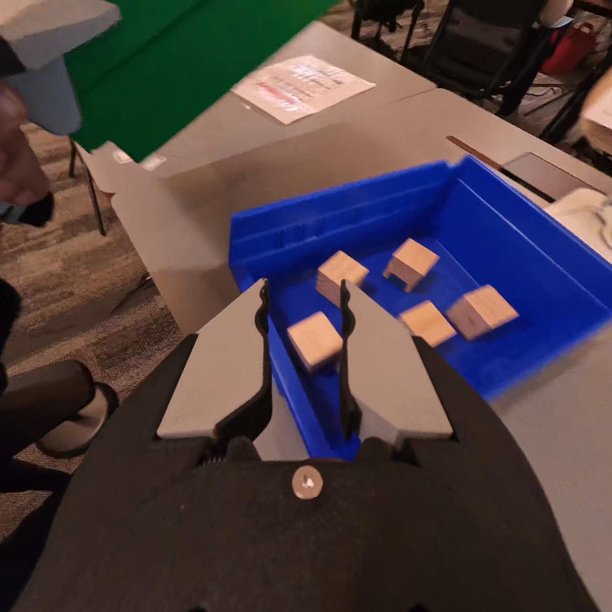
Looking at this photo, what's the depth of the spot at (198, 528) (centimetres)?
From where the picture was taken, the spot at (198, 528) is about 4.4 cm away.
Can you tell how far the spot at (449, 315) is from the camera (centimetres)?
The spot at (449, 315) appears at a camera distance of 29.6 cm.
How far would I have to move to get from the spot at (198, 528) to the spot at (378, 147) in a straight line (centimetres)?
The distance from the spot at (198, 528) to the spot at (378, 147) is 56.3 cm.
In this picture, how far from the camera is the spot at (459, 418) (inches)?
From where the picture was taken, the spot at (459, 418) is about 2.6 in away.
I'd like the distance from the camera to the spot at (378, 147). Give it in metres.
The spot at (378, 147) has a depth from the camera of 0.474 m.
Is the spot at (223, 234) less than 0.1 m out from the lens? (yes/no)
No
